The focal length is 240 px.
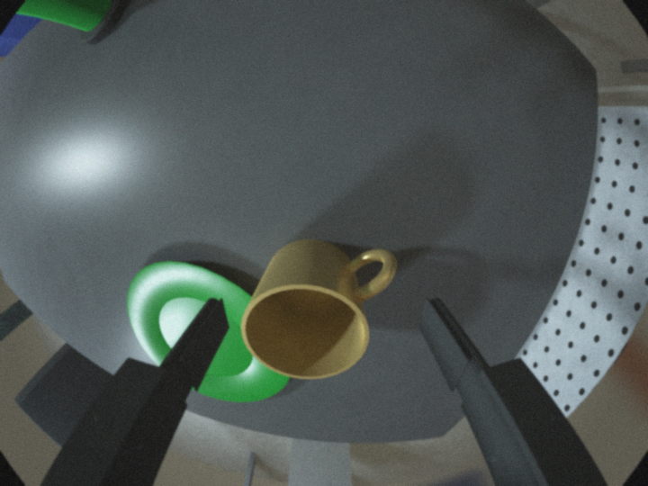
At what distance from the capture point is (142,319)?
248 millimetres

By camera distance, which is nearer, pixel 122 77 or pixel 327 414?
pixel 122 77

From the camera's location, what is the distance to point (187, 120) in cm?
18.1

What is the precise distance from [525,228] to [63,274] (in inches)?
28.29

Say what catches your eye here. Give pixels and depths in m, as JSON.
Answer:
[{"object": "plate", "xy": [173, 309], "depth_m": 0.247}, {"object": "mug", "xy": [312, 317], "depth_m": 0.244}]

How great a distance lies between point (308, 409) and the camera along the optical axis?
31.4 cm

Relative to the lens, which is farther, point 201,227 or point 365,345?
point 201,227

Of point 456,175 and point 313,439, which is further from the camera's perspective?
point 313,439

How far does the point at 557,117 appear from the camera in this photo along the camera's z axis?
162 mm

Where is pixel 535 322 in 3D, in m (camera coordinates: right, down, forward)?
(0.338, 0.128, 0.262)

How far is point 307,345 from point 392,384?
18.1cm

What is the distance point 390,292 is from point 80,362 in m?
1.402

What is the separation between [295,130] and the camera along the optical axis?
18.7 centimetres

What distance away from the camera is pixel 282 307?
9.44 inches

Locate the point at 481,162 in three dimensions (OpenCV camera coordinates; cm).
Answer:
(15.4, -7.9, 19.1)

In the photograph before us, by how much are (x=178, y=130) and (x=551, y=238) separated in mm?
455

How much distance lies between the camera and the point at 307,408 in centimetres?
31.3

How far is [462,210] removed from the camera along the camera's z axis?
0.681ft
